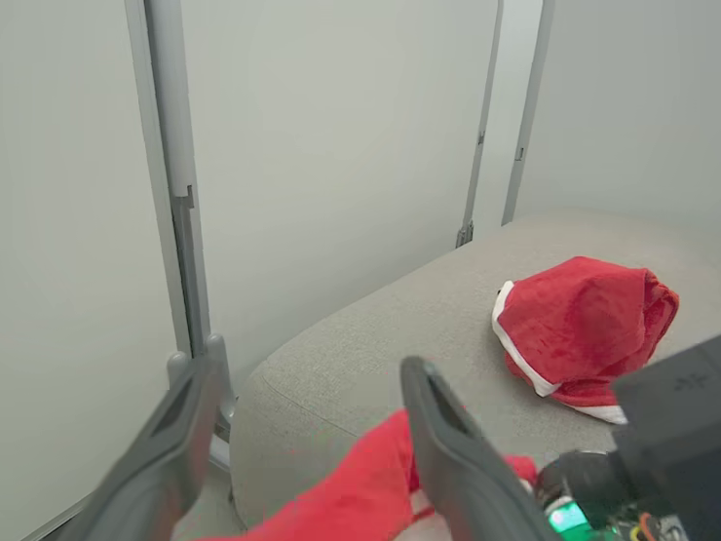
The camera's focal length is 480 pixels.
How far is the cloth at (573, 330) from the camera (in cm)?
43.8
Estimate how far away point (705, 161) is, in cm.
113.7
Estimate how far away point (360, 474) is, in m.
0.174
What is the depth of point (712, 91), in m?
1.074
